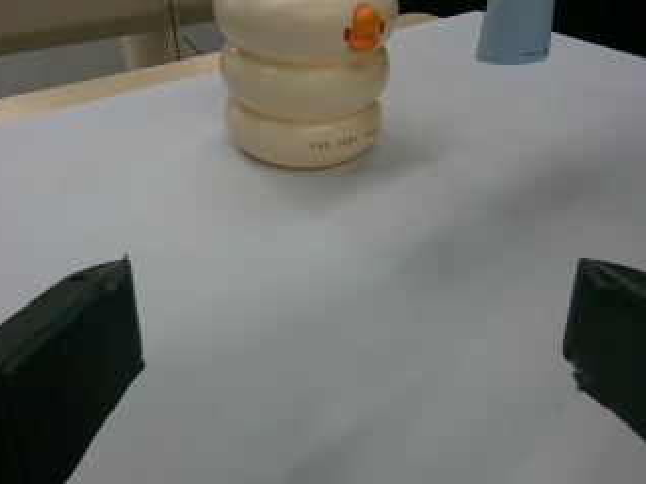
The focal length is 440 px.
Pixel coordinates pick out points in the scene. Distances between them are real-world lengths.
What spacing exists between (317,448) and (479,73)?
1.262ft

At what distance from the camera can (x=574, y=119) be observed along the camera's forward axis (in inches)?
13.84

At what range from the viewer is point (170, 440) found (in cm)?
15.0

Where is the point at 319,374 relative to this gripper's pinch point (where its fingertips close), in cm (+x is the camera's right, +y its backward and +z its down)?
(-0.9, -6.0, 4.5)

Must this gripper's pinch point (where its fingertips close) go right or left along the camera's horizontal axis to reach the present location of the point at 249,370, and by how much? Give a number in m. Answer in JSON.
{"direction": "left", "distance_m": 0.037}

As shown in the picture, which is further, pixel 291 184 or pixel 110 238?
pixel 291 184

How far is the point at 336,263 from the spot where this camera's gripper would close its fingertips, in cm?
10.6

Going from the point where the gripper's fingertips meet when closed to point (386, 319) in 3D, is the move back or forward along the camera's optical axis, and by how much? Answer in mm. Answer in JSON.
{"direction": "forward", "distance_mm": 82}

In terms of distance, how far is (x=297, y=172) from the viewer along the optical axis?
0.913ft

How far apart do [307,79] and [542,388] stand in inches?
7.25

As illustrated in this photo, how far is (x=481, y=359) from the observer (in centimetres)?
18.2

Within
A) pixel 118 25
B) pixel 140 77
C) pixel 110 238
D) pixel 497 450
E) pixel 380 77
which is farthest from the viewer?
pixel 118 25

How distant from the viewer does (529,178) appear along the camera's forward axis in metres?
0.286

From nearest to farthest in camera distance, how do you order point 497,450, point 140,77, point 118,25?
point 497,450 < point 140,77 < point 118,25

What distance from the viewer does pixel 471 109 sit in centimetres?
35.8

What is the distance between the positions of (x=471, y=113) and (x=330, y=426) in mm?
285

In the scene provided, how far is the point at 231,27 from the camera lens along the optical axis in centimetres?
23.3

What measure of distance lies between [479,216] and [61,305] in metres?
0.228

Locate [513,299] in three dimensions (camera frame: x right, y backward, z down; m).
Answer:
(0.090, -0.208, 0.027)

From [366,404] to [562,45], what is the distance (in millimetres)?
497

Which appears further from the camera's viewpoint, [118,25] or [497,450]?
[118,25]

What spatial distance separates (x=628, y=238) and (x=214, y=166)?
0.246 m

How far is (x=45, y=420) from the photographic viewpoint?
0.062 m

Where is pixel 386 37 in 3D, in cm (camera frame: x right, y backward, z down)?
(3.4, -23.8, -11.1)

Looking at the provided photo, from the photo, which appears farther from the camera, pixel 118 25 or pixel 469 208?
pixel 118 25

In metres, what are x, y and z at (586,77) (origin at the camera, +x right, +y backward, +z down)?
(0.251, -0.418, -0.157)

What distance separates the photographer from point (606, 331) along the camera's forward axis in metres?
0.080
